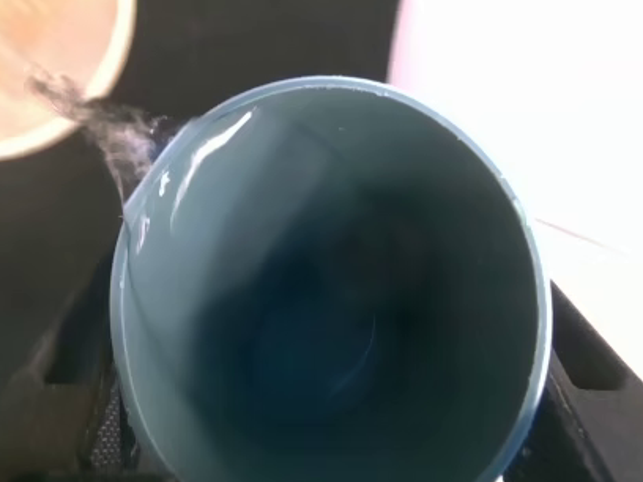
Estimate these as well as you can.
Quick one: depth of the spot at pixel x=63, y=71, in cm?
The depth is 14.1 cm.
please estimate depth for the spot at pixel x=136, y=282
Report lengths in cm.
Maybe 8.1 cm.
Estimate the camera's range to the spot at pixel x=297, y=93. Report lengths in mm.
It's roughly 84 mm from the lens.
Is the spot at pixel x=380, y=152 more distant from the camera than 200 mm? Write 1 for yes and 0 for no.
0
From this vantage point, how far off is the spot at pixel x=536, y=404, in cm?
It's roughly 7.8 cm from the lens.
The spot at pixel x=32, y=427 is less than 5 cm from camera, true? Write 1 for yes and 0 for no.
0
